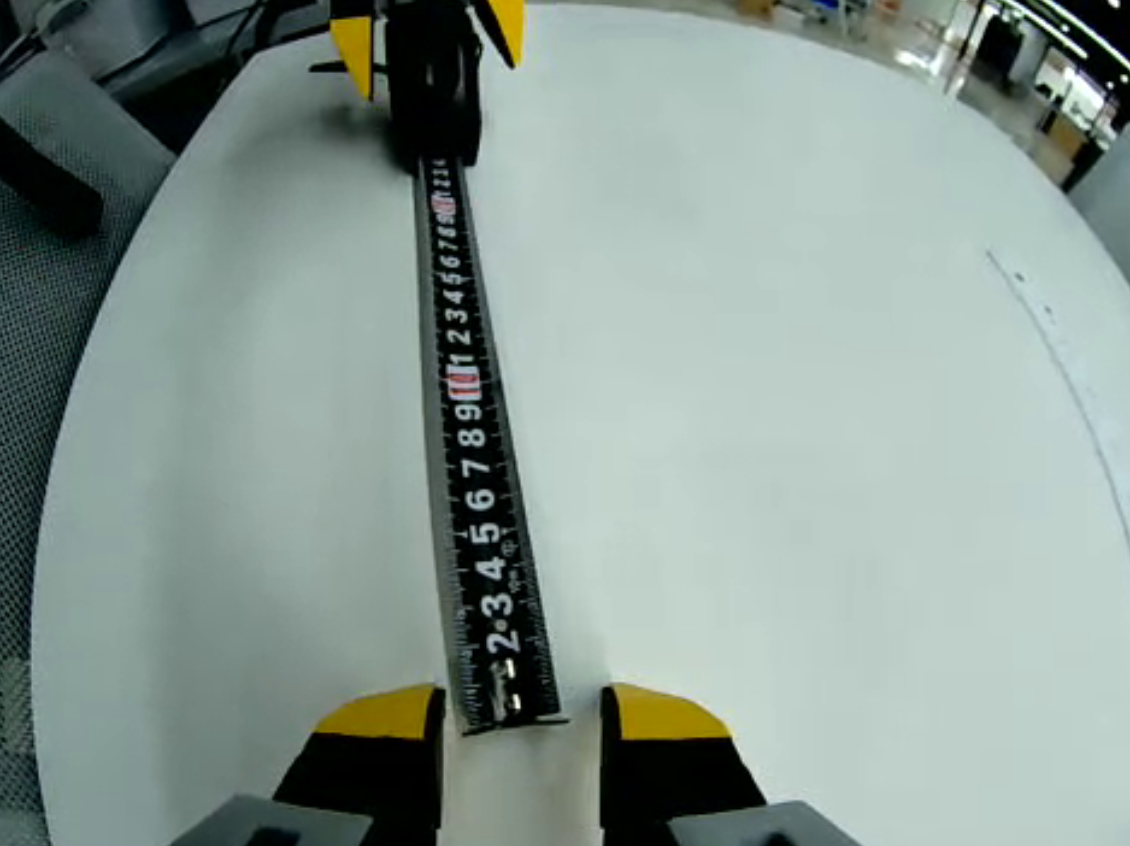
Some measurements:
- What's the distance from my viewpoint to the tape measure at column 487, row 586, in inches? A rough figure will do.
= 5
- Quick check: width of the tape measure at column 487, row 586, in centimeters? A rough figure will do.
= 3
